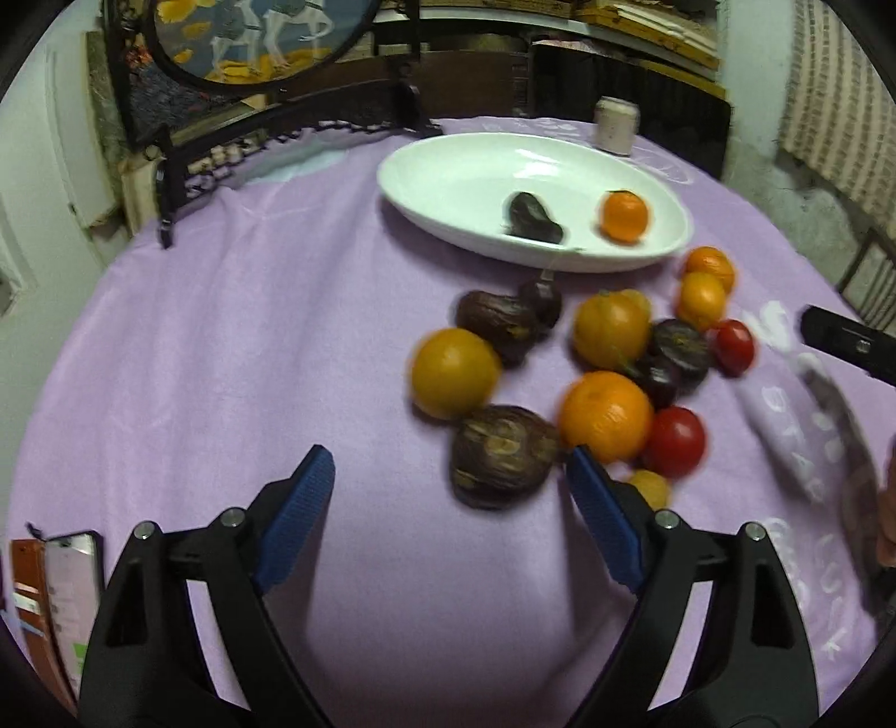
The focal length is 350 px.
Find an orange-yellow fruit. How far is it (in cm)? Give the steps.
Location: (455, 370)
Opposite edges: (432, 416), (473, 333)
Apparent size = √((473 − 432)² + (416 − 333)²) = 93 px
True size ≈ 3.5 cm
Distance = focal length × true size ÷ apparent size = 350 × 3.5 ÷ 93 = 13.2 cm
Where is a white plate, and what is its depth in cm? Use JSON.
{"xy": [452, 185], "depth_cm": 28.6}
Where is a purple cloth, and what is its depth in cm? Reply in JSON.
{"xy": [241, 347], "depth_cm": 16.9}
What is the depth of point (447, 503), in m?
0.119
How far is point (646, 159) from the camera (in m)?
0.412
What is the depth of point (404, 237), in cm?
23.1
